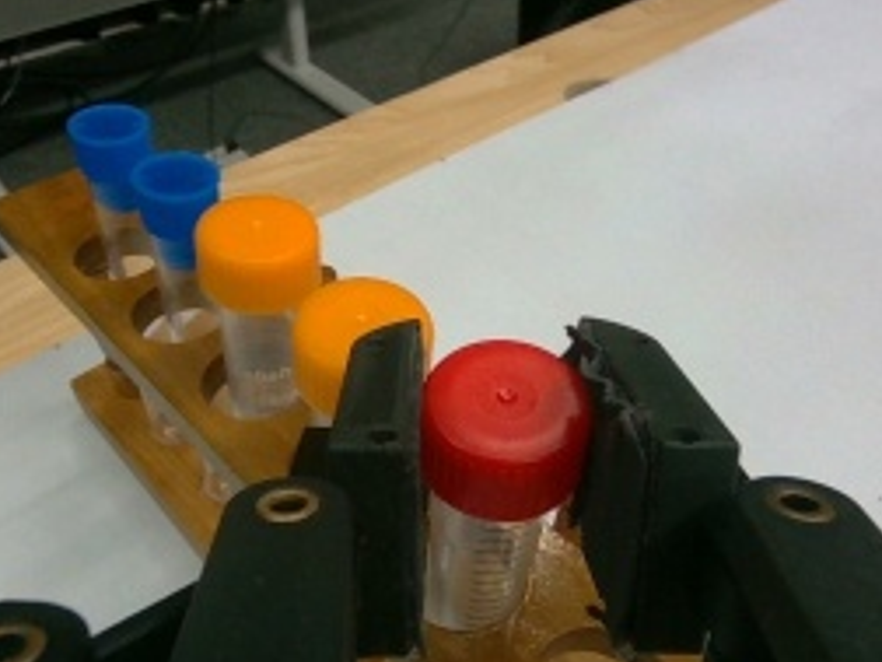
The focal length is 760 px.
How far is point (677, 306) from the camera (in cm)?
30.4
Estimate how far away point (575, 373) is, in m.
0.09
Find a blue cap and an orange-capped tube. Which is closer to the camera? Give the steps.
Blue cap: at (176, 176), depth ≈ 15.1 cm
Orange-capped tube: at (260, 229), depth ≈ 12.7 cm
Depths: 12.7 < 15.1
Answer: orange-capped tube
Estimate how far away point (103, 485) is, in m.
0.24
